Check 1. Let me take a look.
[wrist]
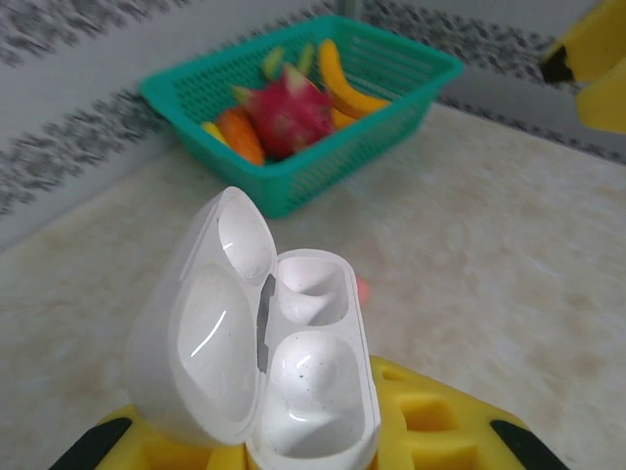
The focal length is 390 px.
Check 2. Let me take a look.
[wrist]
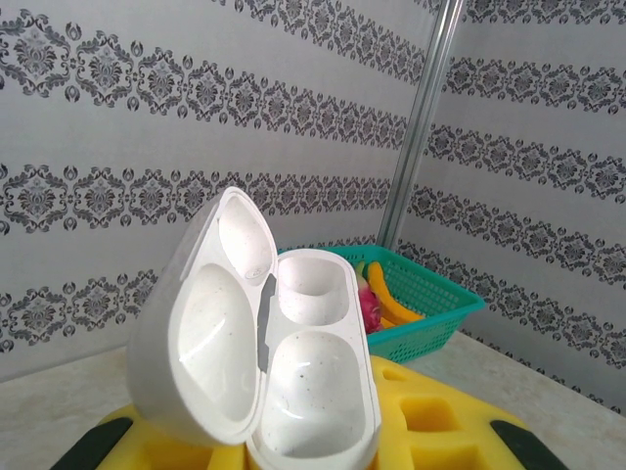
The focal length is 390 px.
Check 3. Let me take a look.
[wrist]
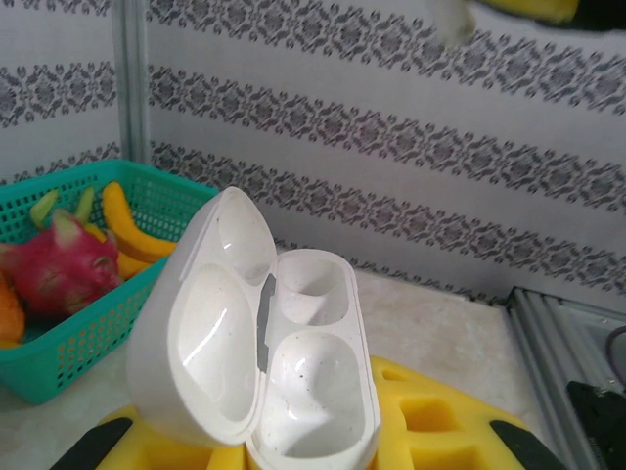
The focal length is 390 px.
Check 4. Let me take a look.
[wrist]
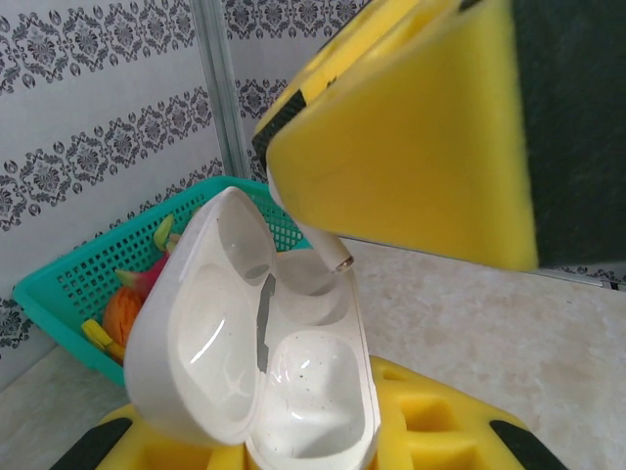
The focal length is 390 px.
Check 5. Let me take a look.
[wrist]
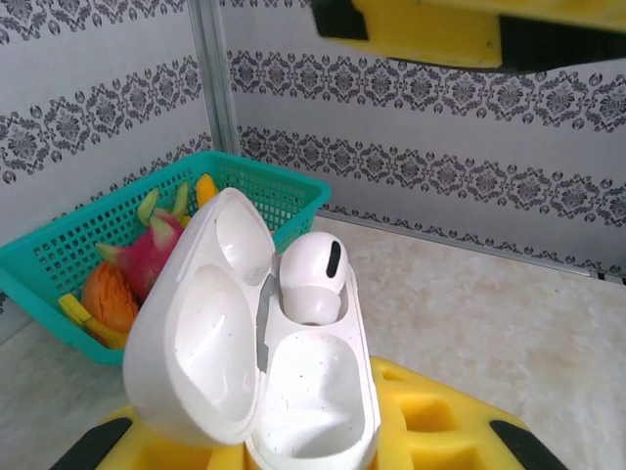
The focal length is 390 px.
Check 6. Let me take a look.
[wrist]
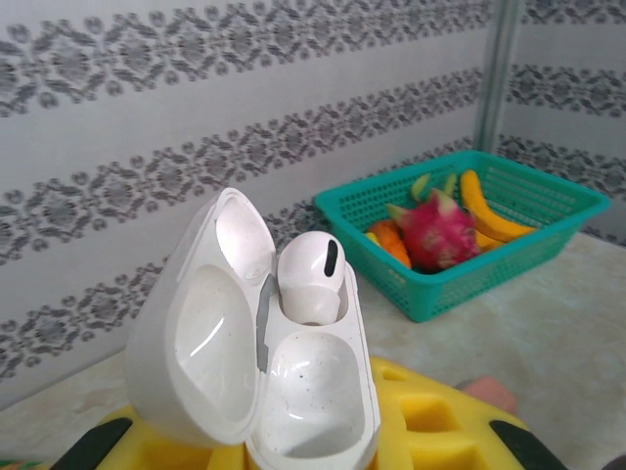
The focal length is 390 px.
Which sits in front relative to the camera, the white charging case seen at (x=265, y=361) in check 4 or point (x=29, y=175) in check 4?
The white charging case seen at (x=265, y=361) in check 4.
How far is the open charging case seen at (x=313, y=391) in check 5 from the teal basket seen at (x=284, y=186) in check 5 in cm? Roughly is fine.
52 centimeters.
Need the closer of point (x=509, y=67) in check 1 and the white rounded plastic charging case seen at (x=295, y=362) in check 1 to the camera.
The white rounded plastic charging case seen at (x=295, y=362) in check 1.
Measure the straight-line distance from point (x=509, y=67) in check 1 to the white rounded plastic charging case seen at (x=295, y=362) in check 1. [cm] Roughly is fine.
70 centimeters.
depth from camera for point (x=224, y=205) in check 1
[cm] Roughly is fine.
8 centimeters.
